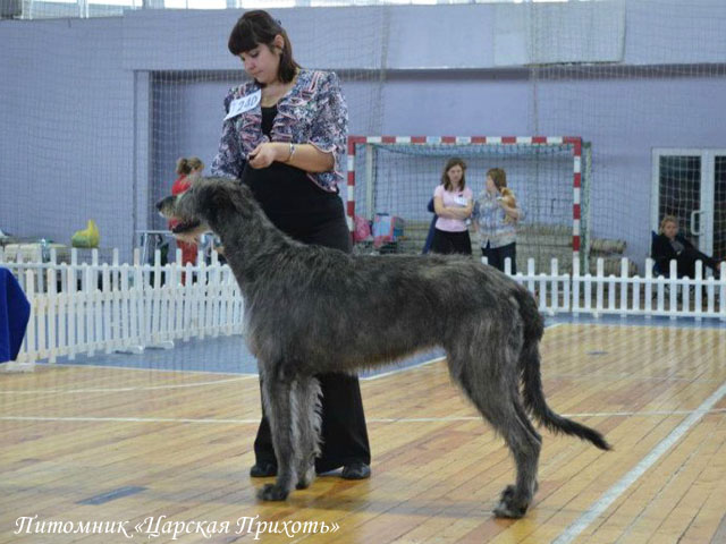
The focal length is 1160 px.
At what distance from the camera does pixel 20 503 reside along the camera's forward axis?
15.0ft

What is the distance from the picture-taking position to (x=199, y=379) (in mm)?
8500

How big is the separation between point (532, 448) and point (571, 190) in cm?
1353

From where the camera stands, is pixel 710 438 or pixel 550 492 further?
pixel 710 438

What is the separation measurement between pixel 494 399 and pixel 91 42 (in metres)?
16.3

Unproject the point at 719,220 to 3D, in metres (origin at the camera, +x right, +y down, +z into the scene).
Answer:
(5.31, -0.77, 17.23)

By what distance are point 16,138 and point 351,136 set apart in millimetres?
5958

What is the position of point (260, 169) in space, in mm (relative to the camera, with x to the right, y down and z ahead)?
(-443, -443, 4988)

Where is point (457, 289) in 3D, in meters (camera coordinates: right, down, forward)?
(0.36, 0.07, 4.41)

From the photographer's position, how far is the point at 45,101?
1942 cm

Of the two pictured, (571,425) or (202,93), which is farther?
(202,93)

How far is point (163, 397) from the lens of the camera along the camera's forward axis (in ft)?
24.9

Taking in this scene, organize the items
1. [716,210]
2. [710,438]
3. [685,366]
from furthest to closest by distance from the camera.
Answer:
[716,210] > [685,366] > [710,438]

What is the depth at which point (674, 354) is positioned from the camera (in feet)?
33.2

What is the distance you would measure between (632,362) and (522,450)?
17.7 ft

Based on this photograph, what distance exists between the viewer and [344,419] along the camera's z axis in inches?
201

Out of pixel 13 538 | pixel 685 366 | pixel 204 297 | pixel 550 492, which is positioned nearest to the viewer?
pixel 13 538

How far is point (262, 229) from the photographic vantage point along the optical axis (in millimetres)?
4723

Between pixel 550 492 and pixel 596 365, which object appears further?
pixel 596 365

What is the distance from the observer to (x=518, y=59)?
17.3 m

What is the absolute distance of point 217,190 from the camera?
466cm

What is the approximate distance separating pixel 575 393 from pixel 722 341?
12.9 ft

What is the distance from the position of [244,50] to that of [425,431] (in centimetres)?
246
